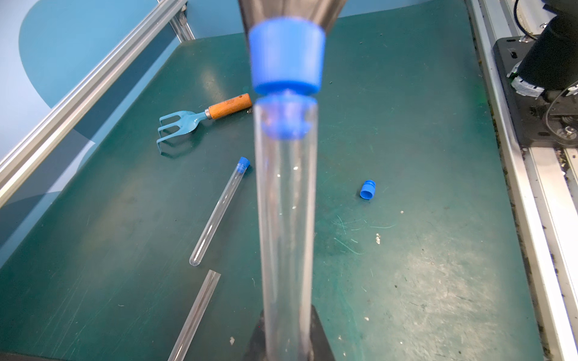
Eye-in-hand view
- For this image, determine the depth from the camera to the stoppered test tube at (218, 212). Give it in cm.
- It's about 27.7cm away.
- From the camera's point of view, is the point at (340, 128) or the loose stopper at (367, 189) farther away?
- My answer is the point at (340, 128).
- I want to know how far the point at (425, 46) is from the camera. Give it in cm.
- I'd say 37.8cm.
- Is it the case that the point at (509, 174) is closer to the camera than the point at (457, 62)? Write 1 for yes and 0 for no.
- 1
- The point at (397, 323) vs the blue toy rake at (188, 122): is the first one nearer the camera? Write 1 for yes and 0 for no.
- 1
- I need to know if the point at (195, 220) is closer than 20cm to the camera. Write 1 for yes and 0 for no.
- 0
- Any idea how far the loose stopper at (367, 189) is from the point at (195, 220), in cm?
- Close to 23.3cm.
